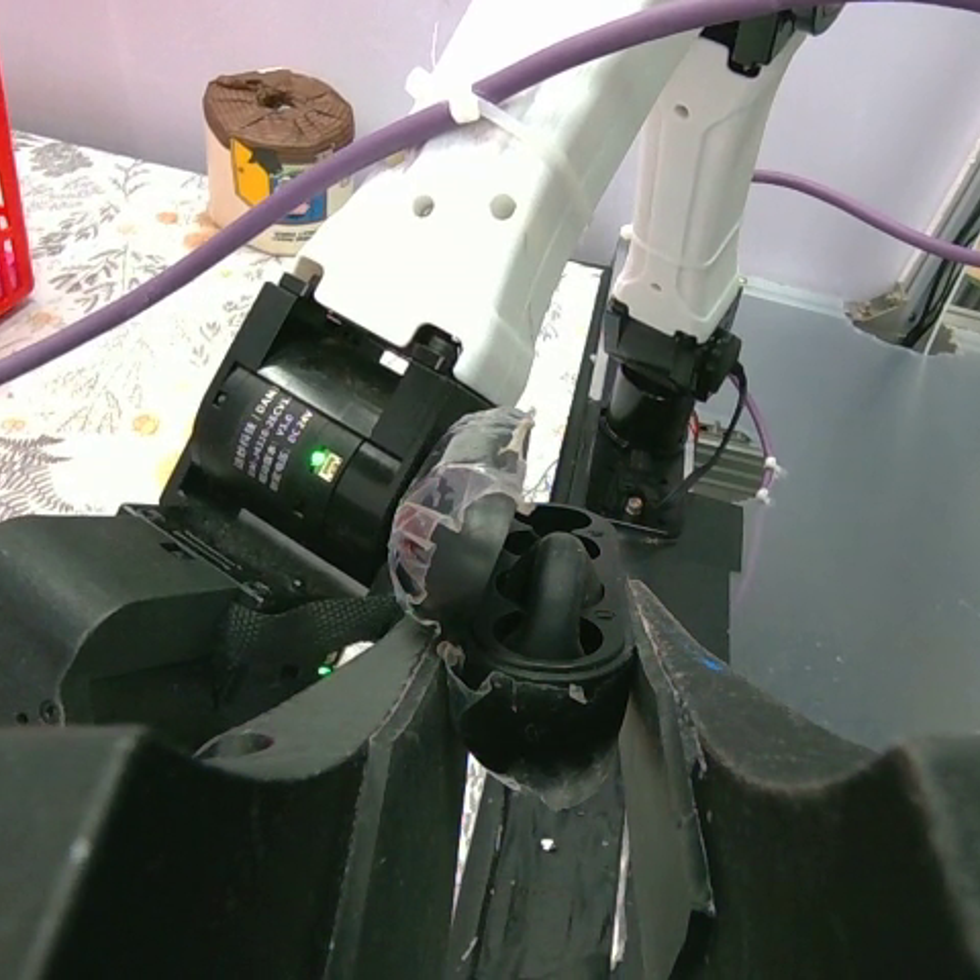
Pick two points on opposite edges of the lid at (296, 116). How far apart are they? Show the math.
Physical size: about 11.9 cm
Opposite edges: (204, 95), (353, 130)
Apparent size = sqrt((353 - 204)^2 + (130 - 95)^2) = 153 px
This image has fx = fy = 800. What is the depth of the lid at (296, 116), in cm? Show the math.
Distance = focal length * physical size / apparent size = 800 * 11.9 / 153 = 62.2 cm
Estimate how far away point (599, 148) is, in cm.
23.3
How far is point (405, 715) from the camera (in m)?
0.083
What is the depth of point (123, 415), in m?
0.546
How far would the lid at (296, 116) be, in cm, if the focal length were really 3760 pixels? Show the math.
Distance = focal length * physical size / apparent size = 3760 * 11.9 / 153 = 292.4 cm
